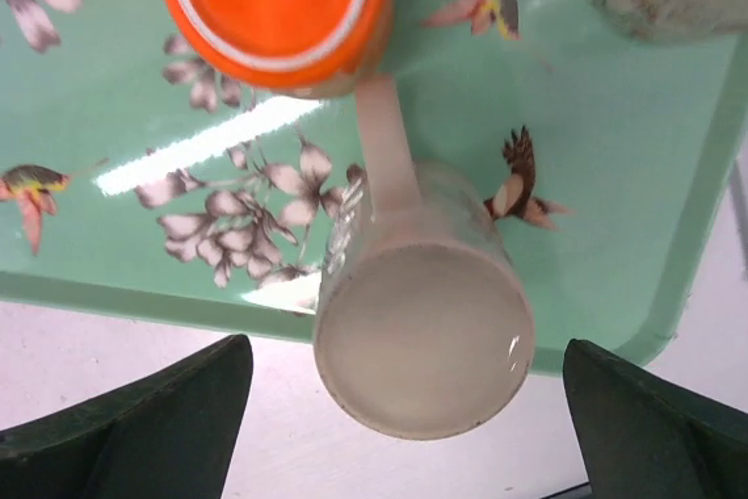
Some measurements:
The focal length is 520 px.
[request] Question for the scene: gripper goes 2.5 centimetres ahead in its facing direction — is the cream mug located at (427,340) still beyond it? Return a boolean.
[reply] false
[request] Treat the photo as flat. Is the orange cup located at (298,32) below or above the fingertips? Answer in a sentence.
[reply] In the photo, the orange cup located at (298,32) is above the fingertips.
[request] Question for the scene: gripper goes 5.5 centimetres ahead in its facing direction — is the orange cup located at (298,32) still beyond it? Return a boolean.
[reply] true
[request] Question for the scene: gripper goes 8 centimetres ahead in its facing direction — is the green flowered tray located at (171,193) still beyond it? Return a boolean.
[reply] true
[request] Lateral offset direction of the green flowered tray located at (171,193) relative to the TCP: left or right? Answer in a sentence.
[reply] Relative to the end effector, the green flowered tray located at (171,193) falls on the left.
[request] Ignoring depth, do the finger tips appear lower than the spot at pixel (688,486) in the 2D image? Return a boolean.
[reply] False.
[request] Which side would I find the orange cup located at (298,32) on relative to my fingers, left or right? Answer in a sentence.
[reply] Relative to the end effector, the orange cup located at (298,32) falls on the left.
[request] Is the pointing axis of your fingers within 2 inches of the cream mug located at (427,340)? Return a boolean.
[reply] true
